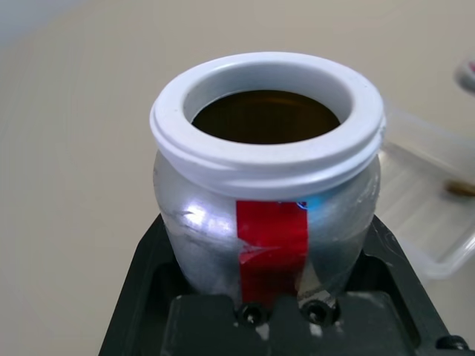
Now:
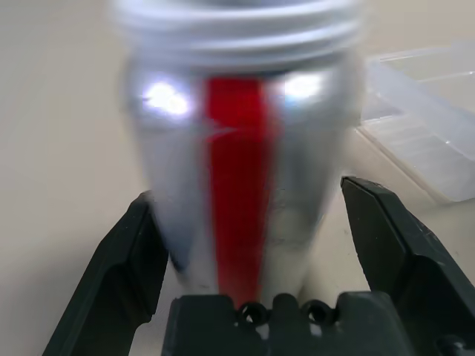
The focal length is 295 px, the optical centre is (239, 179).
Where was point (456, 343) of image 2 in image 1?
on the gripper
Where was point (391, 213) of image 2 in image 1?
on the gripper
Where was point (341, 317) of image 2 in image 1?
on the gripper
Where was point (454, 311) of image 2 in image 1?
on the gripper
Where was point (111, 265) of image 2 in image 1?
on the gripper
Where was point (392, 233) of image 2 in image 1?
on the gripper
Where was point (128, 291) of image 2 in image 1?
on the gripper
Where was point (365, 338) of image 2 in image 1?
on the gripper
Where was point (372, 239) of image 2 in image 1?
on the gripper
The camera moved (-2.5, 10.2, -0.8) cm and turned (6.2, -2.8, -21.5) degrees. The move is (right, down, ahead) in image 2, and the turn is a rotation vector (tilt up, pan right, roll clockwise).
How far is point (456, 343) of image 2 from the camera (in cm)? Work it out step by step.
Match in image 1: it moves with the camera, so can't triangulate
Depth ≈ 6.0 cm
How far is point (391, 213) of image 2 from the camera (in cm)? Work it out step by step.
Match in image 1: it moves with the camera, so can't triangulate
Depth ≈ 8.9 cm
